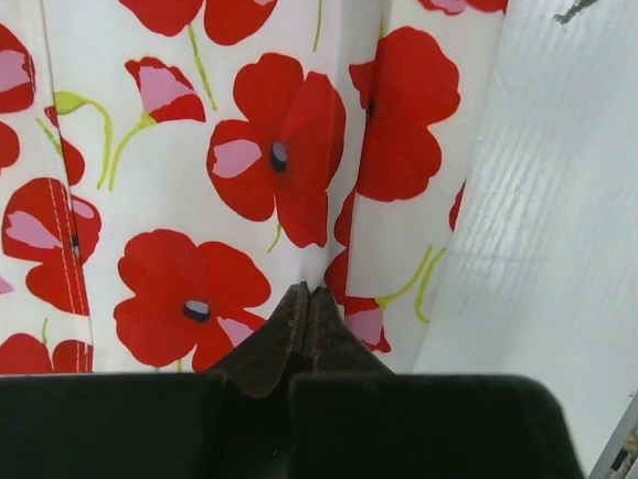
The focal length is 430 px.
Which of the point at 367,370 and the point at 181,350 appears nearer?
the point at 367,370

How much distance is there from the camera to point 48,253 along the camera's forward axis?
176 millimetres

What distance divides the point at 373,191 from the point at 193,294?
0.082 m

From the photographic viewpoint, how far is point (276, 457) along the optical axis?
5.9 cm

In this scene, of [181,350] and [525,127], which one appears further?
[181,350]

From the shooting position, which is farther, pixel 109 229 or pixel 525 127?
pixel 109 229

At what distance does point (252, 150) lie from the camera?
0.150 m

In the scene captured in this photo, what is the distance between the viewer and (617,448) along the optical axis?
0.168 meters

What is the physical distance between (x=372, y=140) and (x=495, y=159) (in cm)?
4.2

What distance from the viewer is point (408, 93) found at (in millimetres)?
139

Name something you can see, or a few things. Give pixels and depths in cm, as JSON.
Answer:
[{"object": "printed cloth", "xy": [194, 141], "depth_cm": 15.2}]

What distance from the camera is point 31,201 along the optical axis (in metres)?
0.168

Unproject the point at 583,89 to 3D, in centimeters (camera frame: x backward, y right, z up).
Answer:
(-13.3, 8.3, 4.7)

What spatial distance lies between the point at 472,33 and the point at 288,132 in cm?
6.5

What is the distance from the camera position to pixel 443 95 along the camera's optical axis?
0.138 m

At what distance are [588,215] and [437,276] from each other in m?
0.055

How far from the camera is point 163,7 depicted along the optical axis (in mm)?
138

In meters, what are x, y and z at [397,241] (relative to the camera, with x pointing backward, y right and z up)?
(-0.157, 0.029, -0.001)
